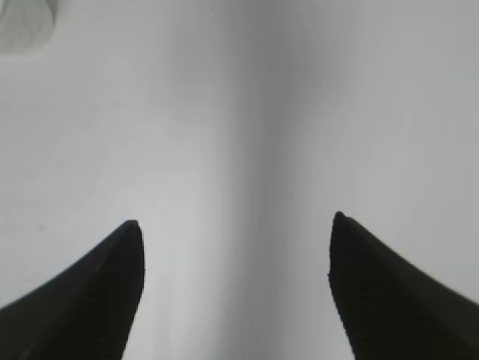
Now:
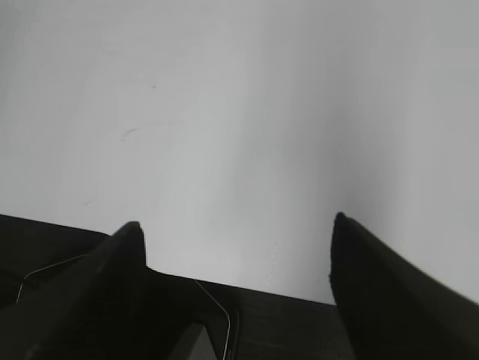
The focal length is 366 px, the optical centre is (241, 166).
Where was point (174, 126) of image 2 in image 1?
hidden
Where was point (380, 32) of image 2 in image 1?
[300, 137]
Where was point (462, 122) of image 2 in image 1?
[384, 229]
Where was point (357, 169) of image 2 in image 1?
[282, 290]
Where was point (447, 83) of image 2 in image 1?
[371, 189]
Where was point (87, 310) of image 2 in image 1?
on the gripper
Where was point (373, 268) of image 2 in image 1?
on the gripper
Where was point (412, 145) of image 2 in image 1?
hidden
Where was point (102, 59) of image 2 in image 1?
out of view
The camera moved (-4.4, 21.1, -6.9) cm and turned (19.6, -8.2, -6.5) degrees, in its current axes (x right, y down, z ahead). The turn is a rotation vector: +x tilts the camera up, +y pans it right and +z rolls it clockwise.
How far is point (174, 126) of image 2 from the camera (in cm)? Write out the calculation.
Match in image 1: hidden, so can't triangulate
Depth by eye ≈ 34.0 cm
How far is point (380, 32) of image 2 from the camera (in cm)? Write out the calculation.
Match in image 1: (300, 137)
Lens distortion: small
With the camera's turn undone = (300, 137) rotated by (-19.6, 8.2, 6.5) degrees = (355, 276)
Disparity in y = 276 - 32 = 244 px
Pixels from centre = 276 - 166 = 110 px
Depth = (focal length × move down - pixels from centre × move ahead) / disparity = (366 × 21.1 - 110 × (-6.9)) / 244 = (7722.6 - (-759)) / 244 = 8481.6 / 244 = 34.8 cm
